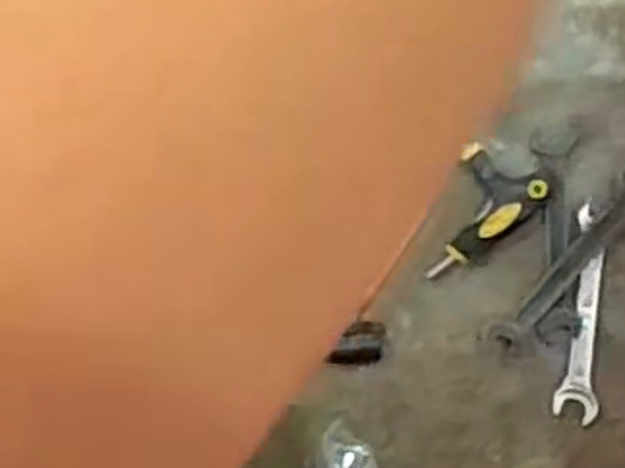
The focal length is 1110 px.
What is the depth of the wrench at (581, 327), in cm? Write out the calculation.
Opposite edges: (587, 199), (581, 427)
True size parallel to the image plane ≈ 14.9 cm
Size in pixels = √((587 - 581)² + (427 - 199)²) = 228 px
Depth = focal length · true size / size in pixels = 1110 · 14.9 / 228 = 72.5 cm
